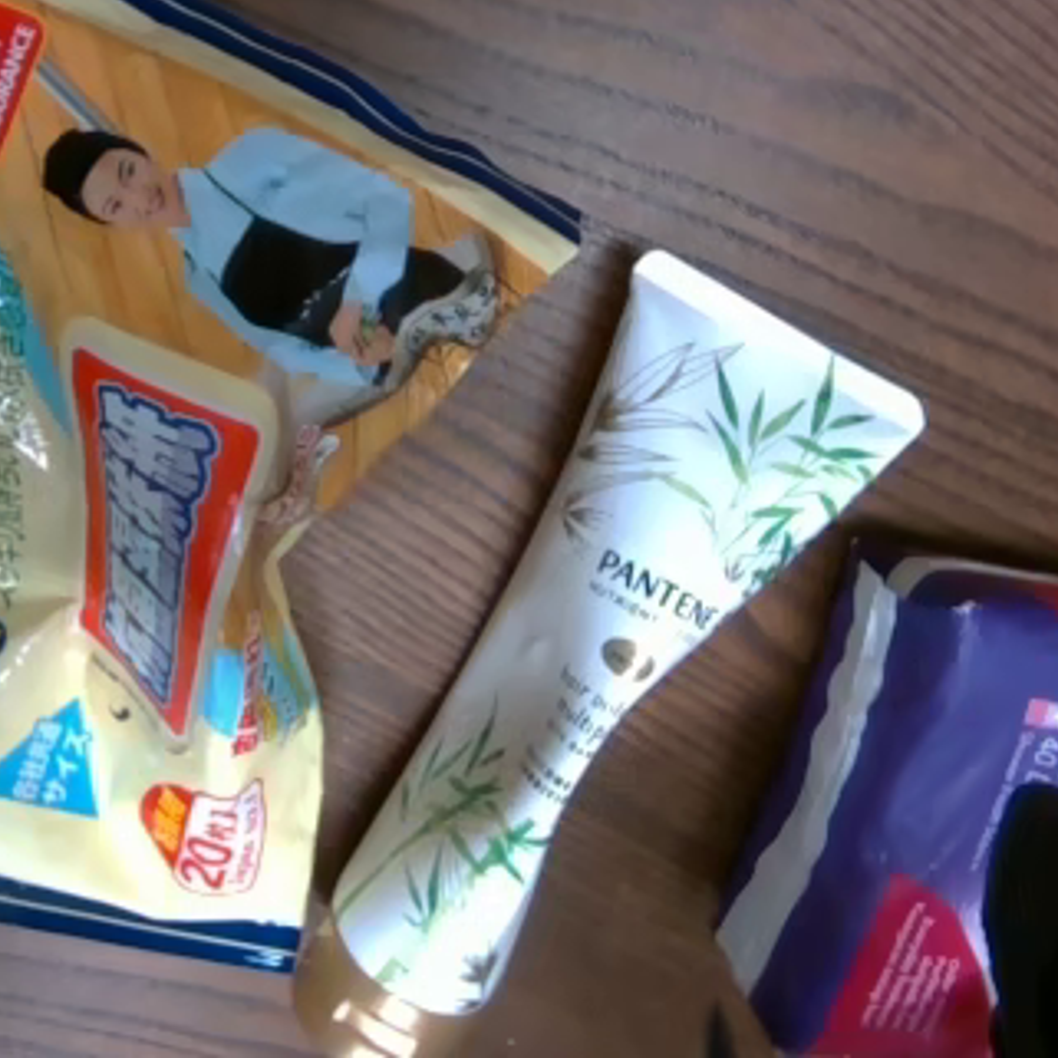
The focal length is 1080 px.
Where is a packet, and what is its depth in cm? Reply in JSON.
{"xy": [238, 262], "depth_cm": 20.0}
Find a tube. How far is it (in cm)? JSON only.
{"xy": [743, 433], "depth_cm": 24.1}
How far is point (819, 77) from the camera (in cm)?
25.3
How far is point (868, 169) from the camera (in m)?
0.260
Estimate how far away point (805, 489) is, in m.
0.241
